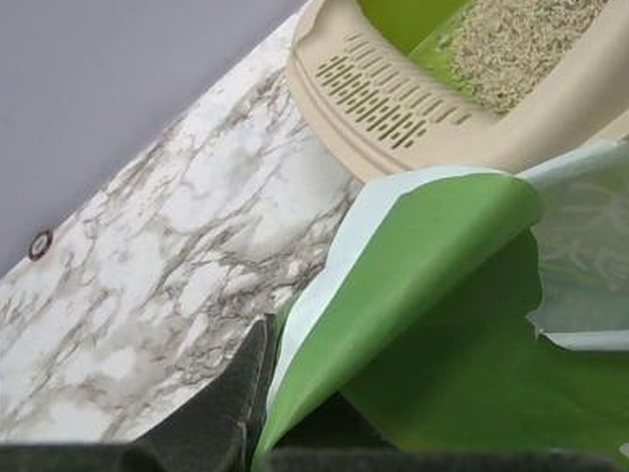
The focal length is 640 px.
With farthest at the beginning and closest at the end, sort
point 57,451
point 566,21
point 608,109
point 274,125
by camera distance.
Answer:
point 274,125
point 566,21
point 608,109
point 57,451

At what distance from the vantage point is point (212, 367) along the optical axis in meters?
0.489

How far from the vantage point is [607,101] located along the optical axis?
0.977 ft

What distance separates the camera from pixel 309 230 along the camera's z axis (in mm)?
506

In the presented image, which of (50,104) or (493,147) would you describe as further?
(50,104)

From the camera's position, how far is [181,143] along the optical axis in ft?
2.259

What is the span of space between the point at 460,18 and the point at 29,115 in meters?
0.452

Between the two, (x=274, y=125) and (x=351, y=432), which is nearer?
(x=351, y=432)

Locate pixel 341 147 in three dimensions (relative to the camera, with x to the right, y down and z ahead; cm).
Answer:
(1.7, -5.5, 40.1)

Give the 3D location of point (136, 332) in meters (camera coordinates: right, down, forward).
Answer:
(-0.160, 0.087, 0.565)

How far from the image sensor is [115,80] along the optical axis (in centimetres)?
68.4

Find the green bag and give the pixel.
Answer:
(466, 346)

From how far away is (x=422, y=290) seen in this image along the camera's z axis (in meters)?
0.093

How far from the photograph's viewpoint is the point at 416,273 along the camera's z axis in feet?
0.306

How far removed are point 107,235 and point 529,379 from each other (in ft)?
1.998

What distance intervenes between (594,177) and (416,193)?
0.281 ft

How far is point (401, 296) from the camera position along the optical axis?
3.62 inches

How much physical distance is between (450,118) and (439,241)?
0.273 meters
